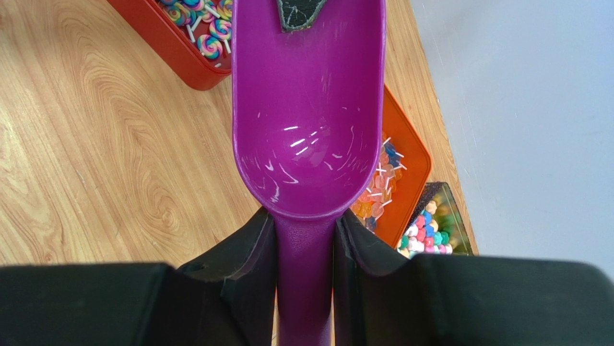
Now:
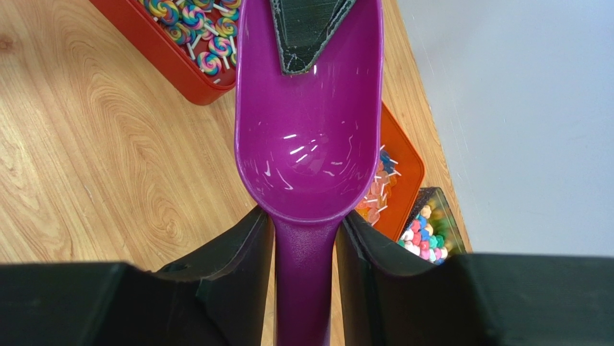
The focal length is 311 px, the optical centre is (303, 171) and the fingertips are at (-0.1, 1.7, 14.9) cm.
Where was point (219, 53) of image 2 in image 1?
[221, 36]
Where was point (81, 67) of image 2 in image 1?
[74, 46]
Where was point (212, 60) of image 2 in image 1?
[212, 43]
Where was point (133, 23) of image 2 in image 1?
[129, 1]
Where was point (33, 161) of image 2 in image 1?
[22, 143]
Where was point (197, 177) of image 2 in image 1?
[195, 164]
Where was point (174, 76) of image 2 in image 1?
[172, 59]
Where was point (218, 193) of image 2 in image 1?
[216, 182]
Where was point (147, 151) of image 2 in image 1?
[143, 136]
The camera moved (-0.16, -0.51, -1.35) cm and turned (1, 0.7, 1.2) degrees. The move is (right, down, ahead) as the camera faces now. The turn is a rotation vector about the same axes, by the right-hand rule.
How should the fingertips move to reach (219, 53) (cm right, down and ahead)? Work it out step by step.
In image 1: (221, 36)
Lens distortion: small
Without the rotation = (221, 36) rotated by (-1, -0.7, -1.2) degrees = (215, 44)
Disparity in y = 44 - 53 = -9 px, too small to triangulate
Depth by eye: about 34.8 cm
Right of the camera = (x - centre x) * depth / focal length = (219 - 303) * 34.8 / 311 = -9.4 cm
Down from the camera = (y - centre y) * depth / focal length = (53 - 171) * 34.8 / 311 = -13.2 cm
Offset = (right, down, depth) - fingertips = (-9.4, -13.2, 34.8) - (-0.1, 1.7, 14.9) = (-9.3, -14.9, 19.9) cm
Between the fingers? no
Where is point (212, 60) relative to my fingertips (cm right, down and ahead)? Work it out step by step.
In image 1: (212, 43)
Lens distortion: small
Without the rotation = (212, 43) rotated by (-1, -0.7, -1.2) degrees = (206, 51)
Disparity in y = 51 - 60 = -9 px, too small to triangulate
Depth by eye: about 34.2 cm
Right of the camera: about -10.1 cm
Down from the camera: about -12.4 cm
Offset = (right, down, depth) - fingertips = (-10.1, -12.4, 34.2) - (-0.1, 1.7, 14.9) = (-10.0, -14.1, 19.3) cm
Between the fingers? no
